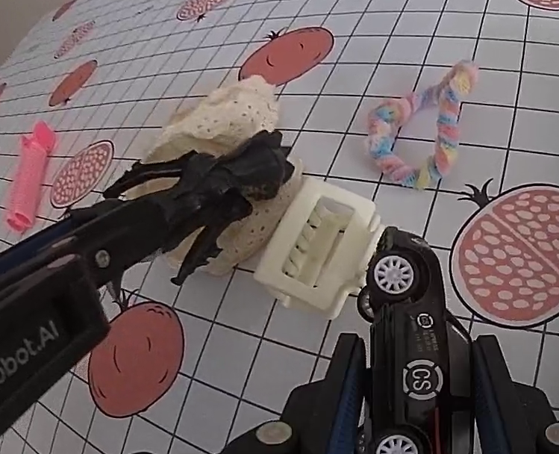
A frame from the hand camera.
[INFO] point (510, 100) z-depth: 0.21m
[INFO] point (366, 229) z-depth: 0.18m
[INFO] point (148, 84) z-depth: 0.37m
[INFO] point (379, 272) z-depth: 0.11m
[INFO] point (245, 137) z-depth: 0.22m
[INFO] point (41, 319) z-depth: 0.08m
